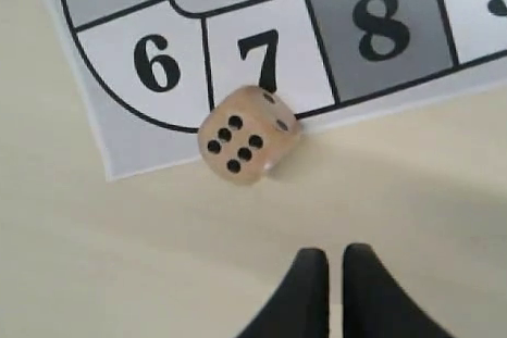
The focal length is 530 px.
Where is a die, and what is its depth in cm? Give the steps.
Location: (252, 128)
Edge pixels: (210, 168), (282, 102)
Apparent size = √((282 - 210)² + (168 - 102)²) = 98 px
Real size ≈ 3.8 cm
Depth = focal length × real size / apparent size = 530 × 3.8 / 98 = 20.6 cm
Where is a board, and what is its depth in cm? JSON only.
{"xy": [361, 20], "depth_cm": 19.6}
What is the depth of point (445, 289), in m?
0.22
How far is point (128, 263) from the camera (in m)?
0.25
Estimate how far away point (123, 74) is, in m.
0.23
